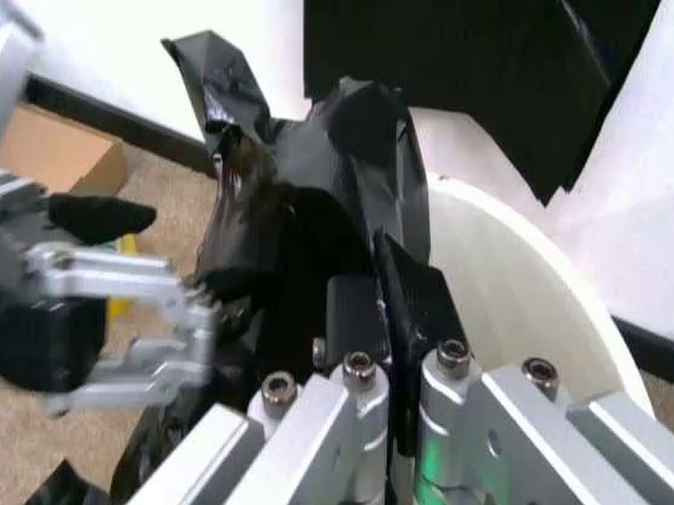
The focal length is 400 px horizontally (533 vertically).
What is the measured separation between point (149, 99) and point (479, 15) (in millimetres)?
525

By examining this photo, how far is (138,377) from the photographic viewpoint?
14.1cm

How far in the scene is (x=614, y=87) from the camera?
305mm

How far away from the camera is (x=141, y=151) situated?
0.705m

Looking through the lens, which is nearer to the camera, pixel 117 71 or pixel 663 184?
pixel 663 184

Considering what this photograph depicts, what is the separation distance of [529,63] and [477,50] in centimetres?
5.0

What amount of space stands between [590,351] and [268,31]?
0.433 meters

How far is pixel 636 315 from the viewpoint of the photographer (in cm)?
51.8

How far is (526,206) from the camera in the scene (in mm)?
493

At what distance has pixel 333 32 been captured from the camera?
0.388m

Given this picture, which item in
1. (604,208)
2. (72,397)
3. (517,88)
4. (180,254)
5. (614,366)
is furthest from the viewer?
(180,254)

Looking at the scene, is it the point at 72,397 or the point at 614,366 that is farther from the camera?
the point at 614,366

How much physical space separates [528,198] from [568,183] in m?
0.120

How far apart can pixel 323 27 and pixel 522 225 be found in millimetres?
229

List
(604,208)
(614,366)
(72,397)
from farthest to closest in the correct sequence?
(604,208) > (614,366) > (72,397)

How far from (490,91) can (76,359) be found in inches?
15.28

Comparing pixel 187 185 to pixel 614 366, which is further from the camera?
pixel 187 185

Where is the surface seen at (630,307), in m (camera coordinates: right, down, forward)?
(0.382, 0.054, 0.513)

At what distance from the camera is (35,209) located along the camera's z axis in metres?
0.159

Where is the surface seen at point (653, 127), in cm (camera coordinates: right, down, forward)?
(31.6, -9.4, 39.4)

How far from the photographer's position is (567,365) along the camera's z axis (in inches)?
11.53

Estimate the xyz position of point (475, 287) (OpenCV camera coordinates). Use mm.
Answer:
(115, 22, 331)

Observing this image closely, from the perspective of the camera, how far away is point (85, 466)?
42.3 centimetres
